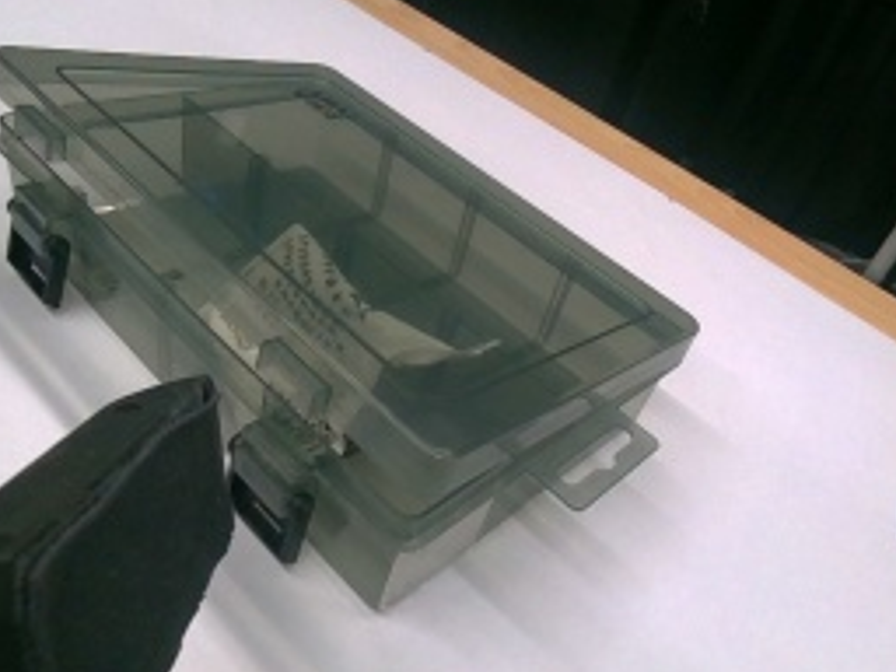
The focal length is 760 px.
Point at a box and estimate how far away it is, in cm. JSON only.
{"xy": [435, 351], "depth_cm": 19.3}
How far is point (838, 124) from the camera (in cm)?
192.4
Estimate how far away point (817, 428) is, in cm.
30.9
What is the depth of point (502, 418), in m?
0.174
